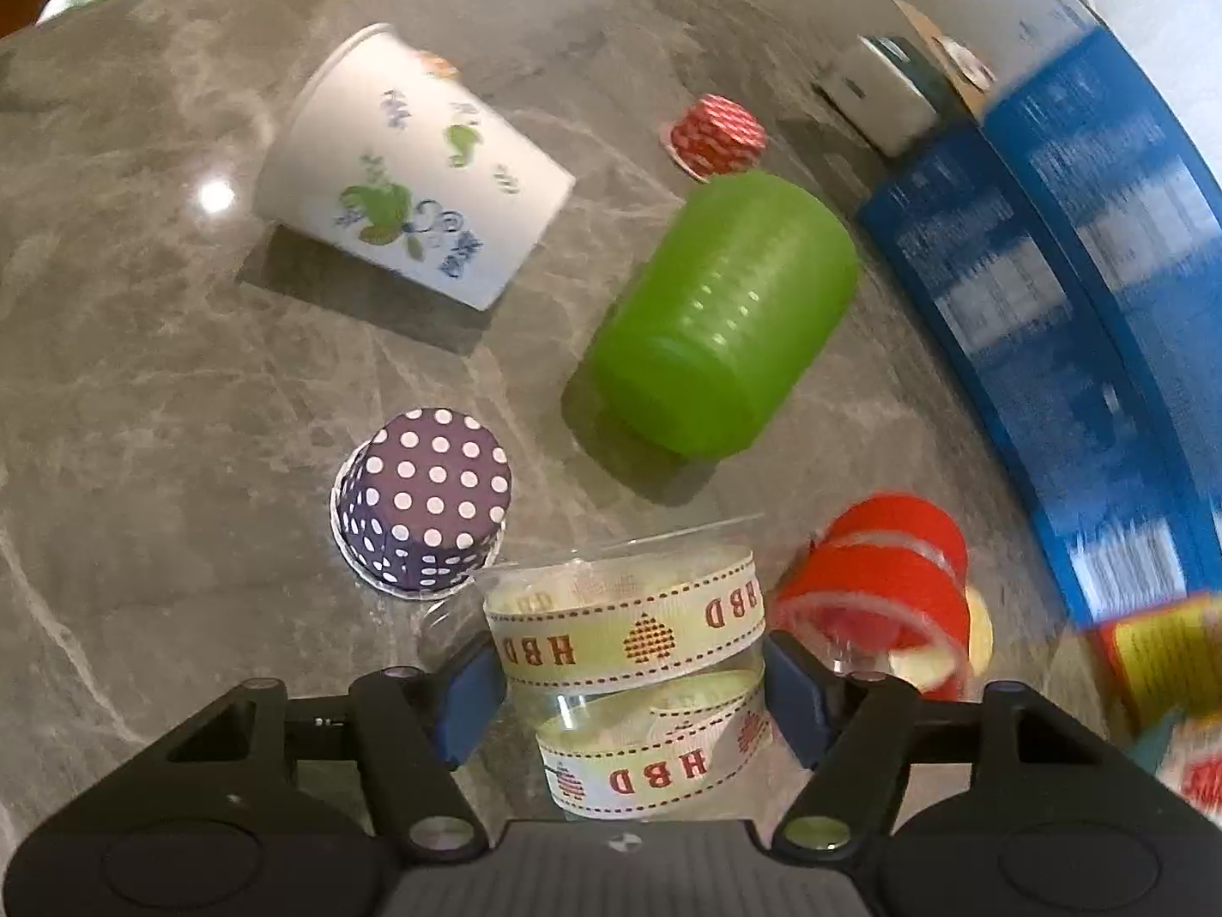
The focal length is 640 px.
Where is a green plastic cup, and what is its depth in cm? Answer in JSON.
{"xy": [748, 283], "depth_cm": 18.3}
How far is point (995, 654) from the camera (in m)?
0.290
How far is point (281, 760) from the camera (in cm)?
6.4
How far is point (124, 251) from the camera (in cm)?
15.0
